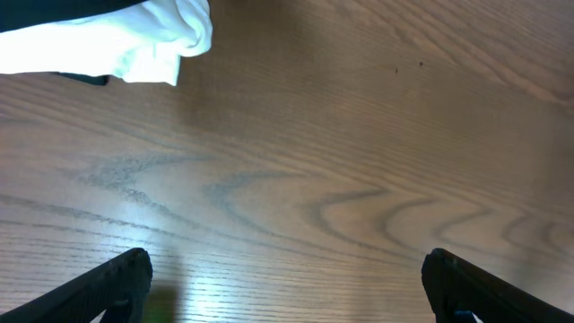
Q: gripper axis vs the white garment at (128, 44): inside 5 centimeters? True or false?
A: false
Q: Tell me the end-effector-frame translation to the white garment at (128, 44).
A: 11.6 centimeters left, then 5.7 centimeters up, then 15.4 centimeters forward
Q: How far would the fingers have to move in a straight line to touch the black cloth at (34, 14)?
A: 20.7 centimeters
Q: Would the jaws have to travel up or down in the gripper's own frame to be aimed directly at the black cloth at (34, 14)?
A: up
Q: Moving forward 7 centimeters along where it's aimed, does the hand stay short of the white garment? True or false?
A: true
